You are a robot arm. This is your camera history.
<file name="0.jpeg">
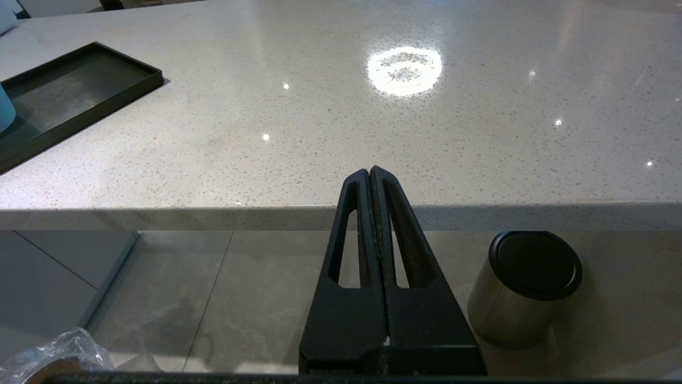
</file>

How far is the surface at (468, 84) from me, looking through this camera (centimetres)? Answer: ~41.3 centimetres
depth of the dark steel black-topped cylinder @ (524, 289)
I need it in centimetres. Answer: ~77.0 centimetres
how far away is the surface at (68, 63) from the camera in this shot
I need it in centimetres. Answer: ~59.1 centimetres
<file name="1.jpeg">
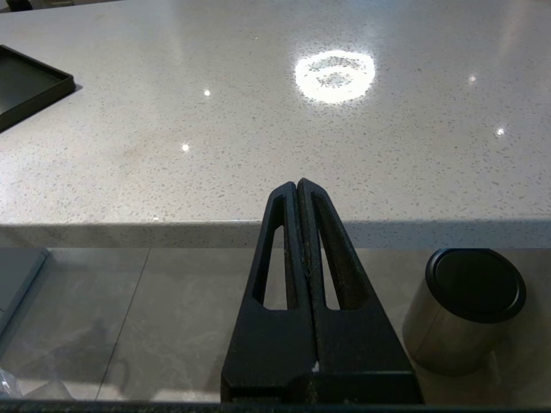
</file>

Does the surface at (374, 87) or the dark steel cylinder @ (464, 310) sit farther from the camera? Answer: the dark steel cylinder @ (464, 310)
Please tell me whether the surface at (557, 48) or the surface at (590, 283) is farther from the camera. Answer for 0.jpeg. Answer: the surface at (590, 283)
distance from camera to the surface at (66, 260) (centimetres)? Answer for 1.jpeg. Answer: ~133.1 centimetres
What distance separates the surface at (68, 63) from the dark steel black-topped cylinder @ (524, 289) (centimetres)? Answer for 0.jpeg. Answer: ~101.0 centimetres
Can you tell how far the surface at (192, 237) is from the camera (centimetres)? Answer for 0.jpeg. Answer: ~134.3 centimetres
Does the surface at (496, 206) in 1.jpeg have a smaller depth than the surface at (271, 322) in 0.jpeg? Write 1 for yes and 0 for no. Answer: 1
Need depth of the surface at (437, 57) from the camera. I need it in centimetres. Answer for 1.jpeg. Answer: ~45.8 centimetres
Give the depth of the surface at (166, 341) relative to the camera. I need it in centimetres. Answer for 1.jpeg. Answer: ~109.5 centimetres
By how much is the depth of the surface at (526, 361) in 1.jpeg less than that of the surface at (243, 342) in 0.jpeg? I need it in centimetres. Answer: 20.7 centimetres
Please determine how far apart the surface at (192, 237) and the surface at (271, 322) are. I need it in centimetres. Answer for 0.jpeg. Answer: ~50.5 centimetres
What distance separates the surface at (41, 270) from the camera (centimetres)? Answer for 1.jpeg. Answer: ~131.5 centimetres
